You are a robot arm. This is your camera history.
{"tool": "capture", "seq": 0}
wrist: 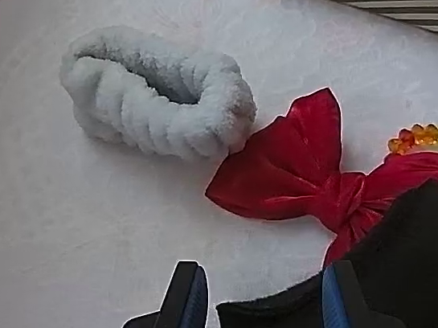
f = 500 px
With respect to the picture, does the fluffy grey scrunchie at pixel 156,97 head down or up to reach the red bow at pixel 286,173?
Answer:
Down
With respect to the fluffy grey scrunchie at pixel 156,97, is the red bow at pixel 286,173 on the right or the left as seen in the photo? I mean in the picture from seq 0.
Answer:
Right
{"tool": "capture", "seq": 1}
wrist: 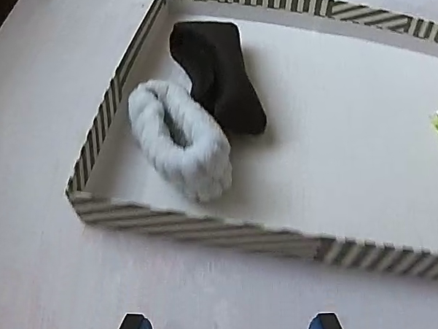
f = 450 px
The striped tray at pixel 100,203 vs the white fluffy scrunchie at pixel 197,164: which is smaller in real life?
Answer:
The white fluffy scrunchie
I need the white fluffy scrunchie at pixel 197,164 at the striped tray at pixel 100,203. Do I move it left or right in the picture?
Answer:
Left
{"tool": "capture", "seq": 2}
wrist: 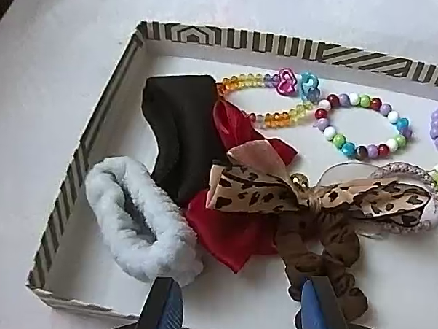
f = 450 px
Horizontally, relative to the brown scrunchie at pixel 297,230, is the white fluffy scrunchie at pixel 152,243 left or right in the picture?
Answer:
Left
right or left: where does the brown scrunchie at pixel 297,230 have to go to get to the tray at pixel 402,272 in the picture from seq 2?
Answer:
Right
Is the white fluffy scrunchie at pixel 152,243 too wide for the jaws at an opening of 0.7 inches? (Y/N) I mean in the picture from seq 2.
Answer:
Y
